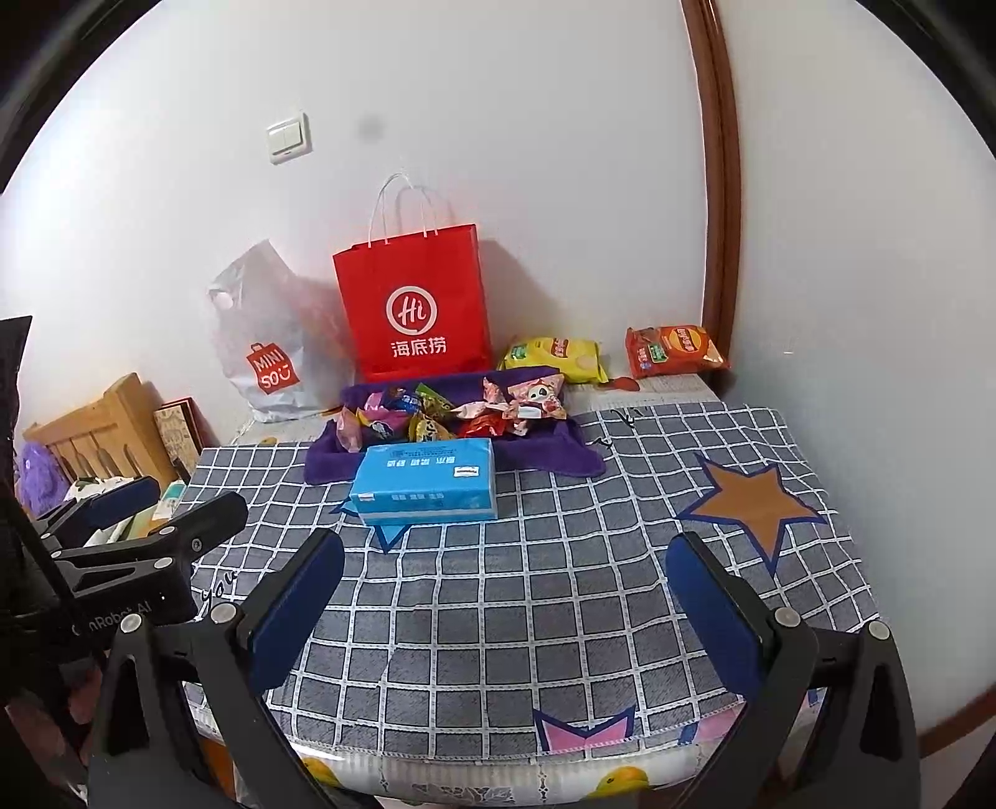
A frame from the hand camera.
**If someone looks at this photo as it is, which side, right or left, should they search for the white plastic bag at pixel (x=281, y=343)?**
Left.

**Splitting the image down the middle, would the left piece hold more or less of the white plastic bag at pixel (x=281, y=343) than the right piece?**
More.

